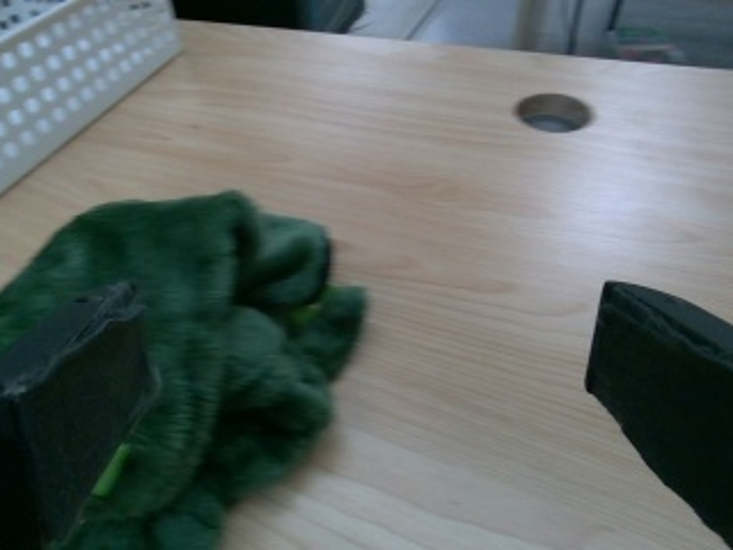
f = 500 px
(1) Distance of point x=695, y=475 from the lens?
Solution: 7.5 cm
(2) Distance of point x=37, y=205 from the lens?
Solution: 30.6 cm
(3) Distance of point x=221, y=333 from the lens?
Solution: 16.3 cm
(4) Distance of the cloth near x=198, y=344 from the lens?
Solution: 15.8 cm
